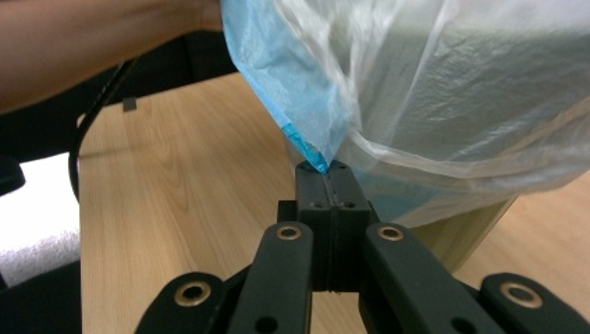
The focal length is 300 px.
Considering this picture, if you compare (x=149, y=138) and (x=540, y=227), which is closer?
(x=540, y=227)

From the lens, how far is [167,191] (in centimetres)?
33.4

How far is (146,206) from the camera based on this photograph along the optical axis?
0.318m

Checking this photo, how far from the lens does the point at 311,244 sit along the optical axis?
6.5 centimetres

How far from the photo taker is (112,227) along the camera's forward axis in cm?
29.8

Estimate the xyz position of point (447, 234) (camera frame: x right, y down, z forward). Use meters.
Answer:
(0.108, 0.048, 0.212)

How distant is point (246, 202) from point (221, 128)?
155 mm

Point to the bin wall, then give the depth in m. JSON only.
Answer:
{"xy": [466, 237], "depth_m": 0.210}

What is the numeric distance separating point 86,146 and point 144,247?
0.221 m

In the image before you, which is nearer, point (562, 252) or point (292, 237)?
point (292, 237)

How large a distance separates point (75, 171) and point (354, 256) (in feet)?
1.375

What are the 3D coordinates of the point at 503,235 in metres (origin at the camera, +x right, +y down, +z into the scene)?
(0.187, 0.062, 0.268)

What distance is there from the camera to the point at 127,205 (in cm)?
32.0

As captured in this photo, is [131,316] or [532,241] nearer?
[131,316]

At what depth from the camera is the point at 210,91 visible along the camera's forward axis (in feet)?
1.734

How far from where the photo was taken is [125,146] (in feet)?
1.332

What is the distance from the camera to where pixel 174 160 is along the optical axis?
0.377 metres
